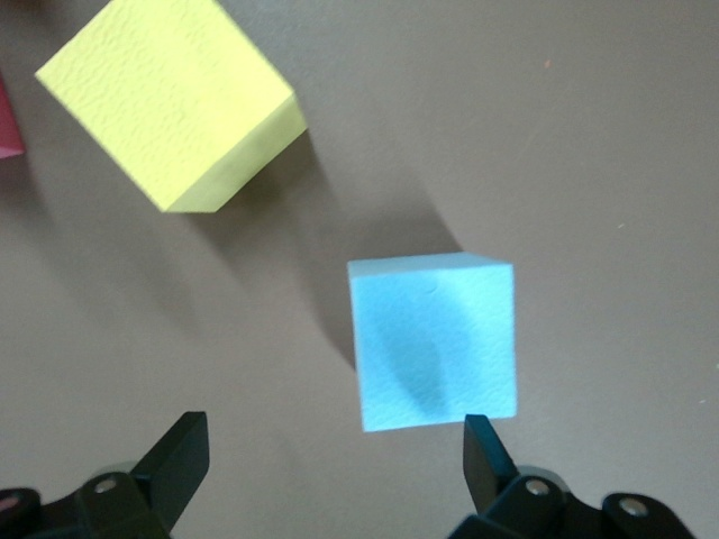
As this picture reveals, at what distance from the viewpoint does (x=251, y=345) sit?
8.67 inches

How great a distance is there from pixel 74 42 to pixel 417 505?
25.6 cm

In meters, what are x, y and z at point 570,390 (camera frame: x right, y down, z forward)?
(0.111, 0.062, 0.233)

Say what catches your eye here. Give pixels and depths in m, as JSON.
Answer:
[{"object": "light blue block", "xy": [433, 343], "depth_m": 0.161}, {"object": "yellow block", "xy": [170, 97], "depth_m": 0.144}]

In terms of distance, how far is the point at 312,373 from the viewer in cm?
22.4

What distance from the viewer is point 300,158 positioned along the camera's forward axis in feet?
0.69

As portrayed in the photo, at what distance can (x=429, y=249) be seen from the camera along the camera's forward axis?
8.62 inches

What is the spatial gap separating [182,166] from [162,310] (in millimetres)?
96

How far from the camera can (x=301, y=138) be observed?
0.681 feet

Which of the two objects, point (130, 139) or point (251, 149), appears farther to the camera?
point (251, 149)

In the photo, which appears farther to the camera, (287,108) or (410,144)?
(410,144)

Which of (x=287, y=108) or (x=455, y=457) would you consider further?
(x=455, y=457)

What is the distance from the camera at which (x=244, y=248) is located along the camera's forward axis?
0.700 feet

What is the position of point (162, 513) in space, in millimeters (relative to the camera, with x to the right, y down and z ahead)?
(-54, 65, 117)

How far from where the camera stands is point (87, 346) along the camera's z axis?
0.707 feet

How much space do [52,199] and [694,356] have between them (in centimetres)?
33.9

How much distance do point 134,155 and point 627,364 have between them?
0.828 ft

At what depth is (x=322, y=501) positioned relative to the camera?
0.23 meters
